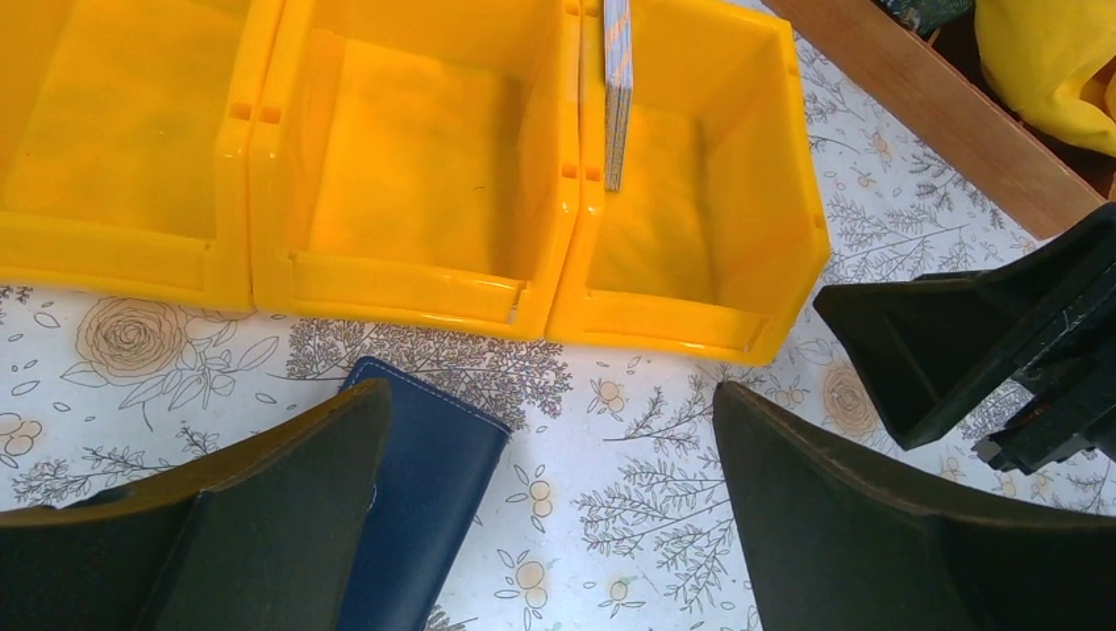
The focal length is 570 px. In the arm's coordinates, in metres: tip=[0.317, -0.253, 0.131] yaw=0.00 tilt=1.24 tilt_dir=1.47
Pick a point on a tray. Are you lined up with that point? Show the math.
Tray: at (395, 283)
Where the gripper would land, going straight down: (482, 446)
Offset right in the image ≈ -0.044 m
Offset up in the image ≈ 0.059 m
Image right, in the arm's axes = (cos(yaw), sin(yaw)) = (cos(0.00), sin(0.00)) = (1.000, 0.000)
Image up, in the arm's axes = (-sin(yaw), cos(yaw)) = (0.000, 1.000)
Move = offset right × image right + offset up × image up = -0.044 × (1.000, 0.000) + 0.059 × (0.000, 1.000) = (-0.044, 0.059) m
Target = tip + move = (0.317, -0.253) + (-0.044, 0.059) = (0.273, -0.194) m
Length of the move = √((-0.044)² + 0.059²) = 0.074 m
Lined up (within 0.02 m)? 0.074 ≥ 0.02, so no
